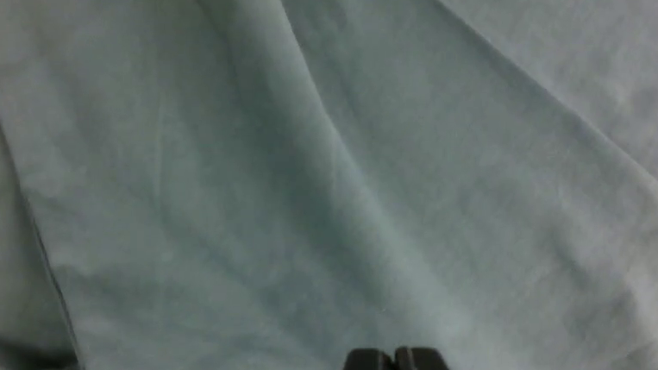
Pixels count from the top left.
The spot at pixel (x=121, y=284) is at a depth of 26.5 centimeters.
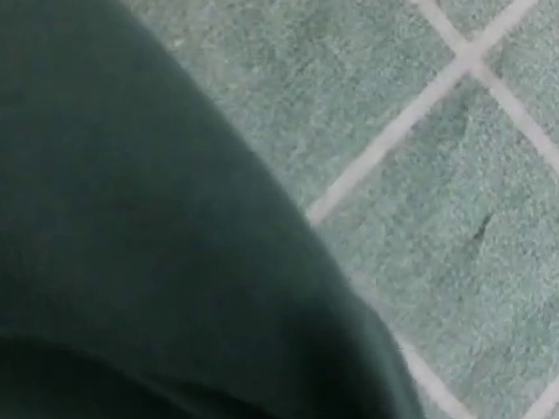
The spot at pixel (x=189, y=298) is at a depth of 14.4 centimeters.
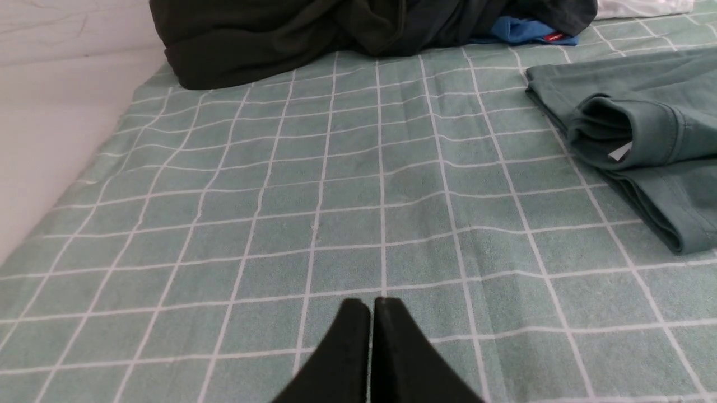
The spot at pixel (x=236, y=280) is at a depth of 32.8 centimeters.
